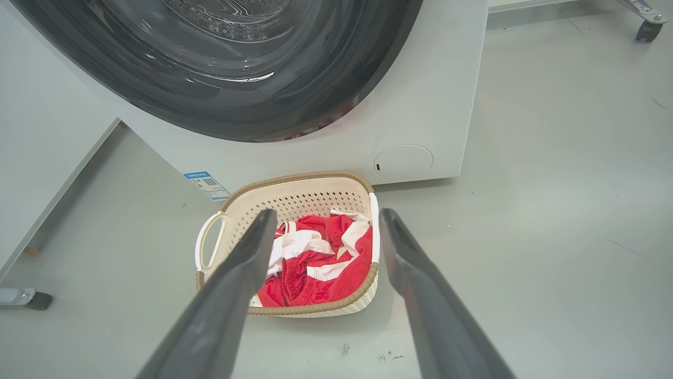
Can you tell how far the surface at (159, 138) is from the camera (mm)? About 511 mm from the camera.
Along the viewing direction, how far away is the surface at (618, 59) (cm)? About 62 cm.
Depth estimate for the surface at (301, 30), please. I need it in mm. It's roughly 336 mm from the lens.
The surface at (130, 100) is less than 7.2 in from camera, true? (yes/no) no
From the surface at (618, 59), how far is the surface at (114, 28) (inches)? That's roughly 43 in.
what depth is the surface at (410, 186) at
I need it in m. The depth is 0.57 m.
